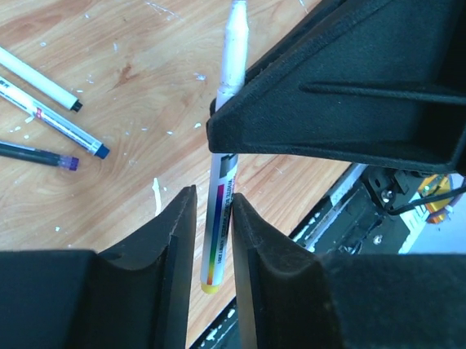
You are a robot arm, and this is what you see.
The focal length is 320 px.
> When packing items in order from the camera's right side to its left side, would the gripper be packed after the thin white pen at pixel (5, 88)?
no
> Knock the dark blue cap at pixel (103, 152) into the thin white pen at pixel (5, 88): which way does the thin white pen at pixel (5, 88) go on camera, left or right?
left
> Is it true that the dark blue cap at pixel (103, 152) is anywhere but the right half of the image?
yes
